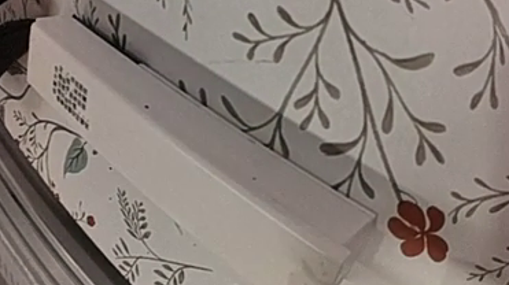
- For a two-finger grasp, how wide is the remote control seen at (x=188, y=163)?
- approximately 3.3 centimetres
